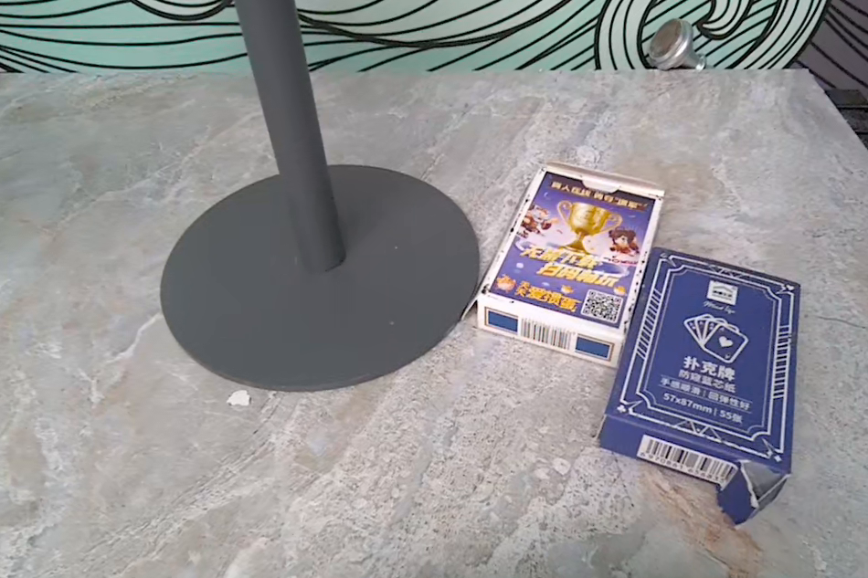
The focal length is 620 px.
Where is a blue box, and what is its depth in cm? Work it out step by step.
Location: (698, 413)
Edge pixels: (619, 364), (793, 409)
Size in the image = sqrt((793 - 619)**2 + (409 - 364)**2) = 180 px
Actual size ~ 6.1 cm
Depth = focal length * actual size / size in the image = 620 * 6.1 / 180 = 21.0 cm
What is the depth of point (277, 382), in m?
0.236
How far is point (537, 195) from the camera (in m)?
0.294
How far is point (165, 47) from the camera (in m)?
0.409
